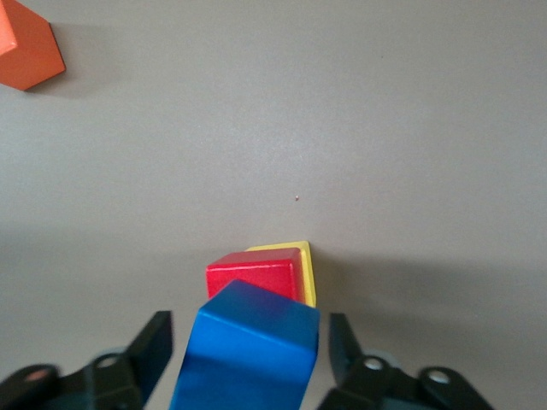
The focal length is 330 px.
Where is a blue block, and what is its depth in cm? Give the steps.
Location: (249, 359)
Edges: (189, 340), (310, 376)
Apparent size = sqrt((310 - 189)^2 + (376 - 340)^2) = 126 px
Actual size: about 4.7 cm
Distance from the camera = focal length * actual size / apparent size = 330 * 4.7 / 126 = 12.3 cm
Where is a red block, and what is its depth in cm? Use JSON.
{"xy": [272, 269], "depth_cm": 17.3}
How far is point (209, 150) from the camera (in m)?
0.283
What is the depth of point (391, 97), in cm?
25.9
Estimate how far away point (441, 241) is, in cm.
25.4
